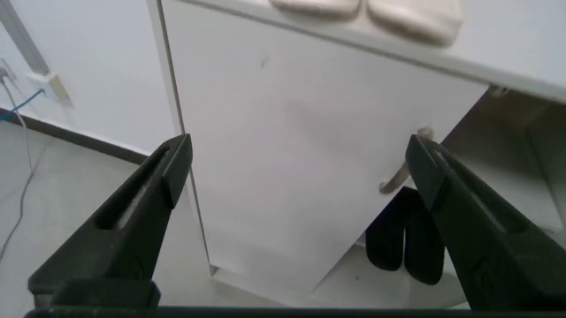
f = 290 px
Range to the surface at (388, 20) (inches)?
Somewhere near 8.4in.

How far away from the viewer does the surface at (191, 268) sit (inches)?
I'd estimate 36.3in.

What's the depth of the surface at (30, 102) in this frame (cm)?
Close to 101.5cm.

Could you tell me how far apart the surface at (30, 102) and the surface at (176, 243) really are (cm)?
It comes to 71.9cm.

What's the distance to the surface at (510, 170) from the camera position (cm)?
The depth is 46.4cm.

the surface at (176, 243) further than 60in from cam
no

